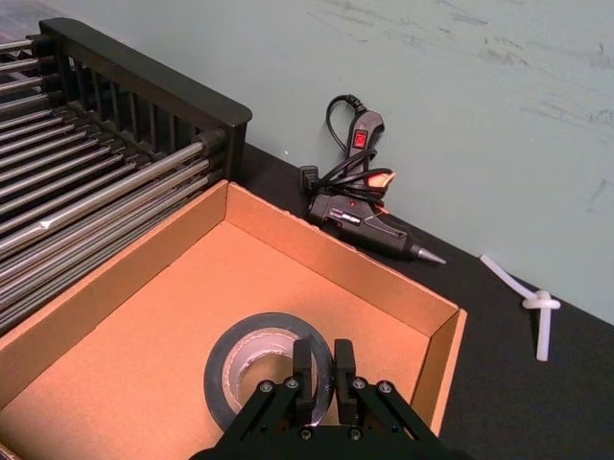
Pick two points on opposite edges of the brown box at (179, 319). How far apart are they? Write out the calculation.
Real span ≈ 24.8 cm
Opposite edges: (25, 321), (464, 318)
Span in pixels = sqrt((464 - 25)^2 + (321 - 318)^2) = 439 px
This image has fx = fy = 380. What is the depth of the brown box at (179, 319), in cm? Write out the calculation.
Distance from the camera = focal length * real span / span in pixels = 380 * 24.8 / 439 = 21.5 cm
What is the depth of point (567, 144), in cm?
26.8
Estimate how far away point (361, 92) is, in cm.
32.1
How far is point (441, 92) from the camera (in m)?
0.29
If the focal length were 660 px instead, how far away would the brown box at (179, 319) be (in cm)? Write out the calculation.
Distance from the camera = focal length * real span / span in pixels = 660 * 24.8 / 439 = 37.3 cm
